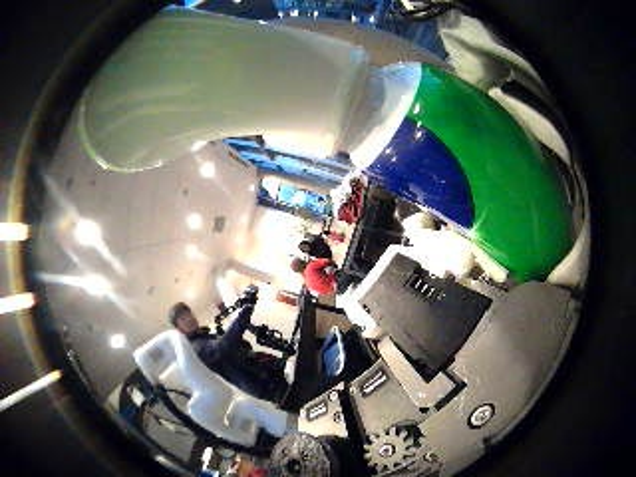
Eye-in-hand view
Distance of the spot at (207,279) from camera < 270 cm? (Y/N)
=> N
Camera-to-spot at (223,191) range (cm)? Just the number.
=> 408
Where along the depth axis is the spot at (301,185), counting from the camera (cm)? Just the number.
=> 560
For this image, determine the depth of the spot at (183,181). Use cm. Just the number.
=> 260
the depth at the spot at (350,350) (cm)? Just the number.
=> 71
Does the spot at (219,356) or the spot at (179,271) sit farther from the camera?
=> spot at (179,271)
